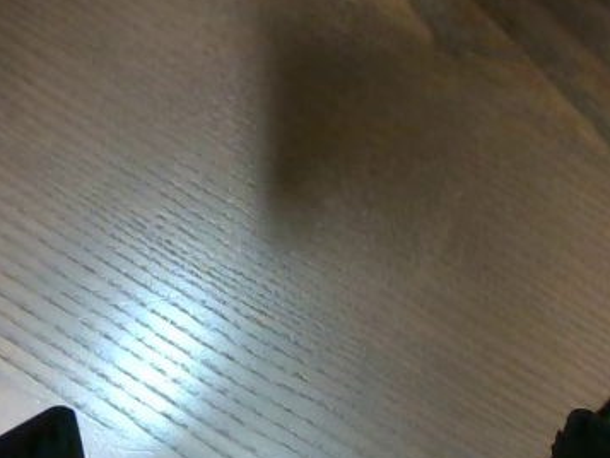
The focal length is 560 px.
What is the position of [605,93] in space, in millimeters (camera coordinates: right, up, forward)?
(103, 46, 187)

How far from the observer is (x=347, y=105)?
0.188 metres

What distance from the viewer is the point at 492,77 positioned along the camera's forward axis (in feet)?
0.612

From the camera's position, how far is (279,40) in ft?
0.607

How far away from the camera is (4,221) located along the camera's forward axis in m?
0.194

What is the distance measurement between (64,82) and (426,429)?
0.177m

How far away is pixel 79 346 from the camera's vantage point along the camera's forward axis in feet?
0.656

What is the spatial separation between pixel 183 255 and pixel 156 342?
0.111 ft

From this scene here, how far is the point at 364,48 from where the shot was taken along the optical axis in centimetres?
18.5

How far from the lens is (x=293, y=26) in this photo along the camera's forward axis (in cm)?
18.4

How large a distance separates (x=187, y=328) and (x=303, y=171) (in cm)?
7.0

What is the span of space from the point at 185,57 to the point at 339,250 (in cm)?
8.3

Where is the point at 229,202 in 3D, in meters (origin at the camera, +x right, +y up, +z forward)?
(-0.026, 0.009, 0.193)

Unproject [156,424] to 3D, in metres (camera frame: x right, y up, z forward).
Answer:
(-0.055, -0.073, 0.204)

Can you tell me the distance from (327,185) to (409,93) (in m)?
0.041

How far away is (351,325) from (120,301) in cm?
8.3

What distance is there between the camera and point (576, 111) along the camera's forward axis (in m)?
0.188

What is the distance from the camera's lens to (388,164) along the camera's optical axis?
191 millimetres
